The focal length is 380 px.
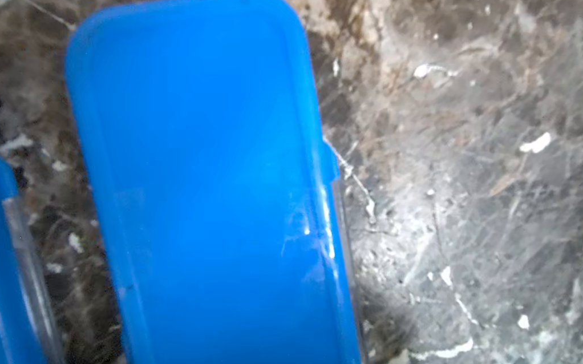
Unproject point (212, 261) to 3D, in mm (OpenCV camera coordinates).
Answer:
(-16, 15, 79)

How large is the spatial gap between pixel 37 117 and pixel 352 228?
0.08 m

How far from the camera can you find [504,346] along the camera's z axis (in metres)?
0.12

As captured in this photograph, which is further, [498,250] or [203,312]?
[498,250]

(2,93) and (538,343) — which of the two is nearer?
(2,93)

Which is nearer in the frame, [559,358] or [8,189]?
[8,189]

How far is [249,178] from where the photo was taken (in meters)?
0.08

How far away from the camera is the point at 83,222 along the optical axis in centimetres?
9.3

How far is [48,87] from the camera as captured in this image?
90 millimetres

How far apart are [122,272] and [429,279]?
0.263 feet

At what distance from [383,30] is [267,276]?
0.07 meters

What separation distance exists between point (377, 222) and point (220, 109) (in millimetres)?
53

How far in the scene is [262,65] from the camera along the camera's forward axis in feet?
0.25

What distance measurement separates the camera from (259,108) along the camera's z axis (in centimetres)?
7.8

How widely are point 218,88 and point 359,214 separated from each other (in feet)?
0.17

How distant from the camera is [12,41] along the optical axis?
0.288 feet

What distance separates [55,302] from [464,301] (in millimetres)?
109

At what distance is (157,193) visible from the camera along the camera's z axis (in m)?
0.08

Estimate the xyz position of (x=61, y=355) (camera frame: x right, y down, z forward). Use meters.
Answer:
(-0.055, 0.039, 0.091)

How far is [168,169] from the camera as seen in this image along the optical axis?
76 millimetres

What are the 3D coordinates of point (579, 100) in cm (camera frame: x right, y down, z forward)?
(8.4, -2.3, 11.2)
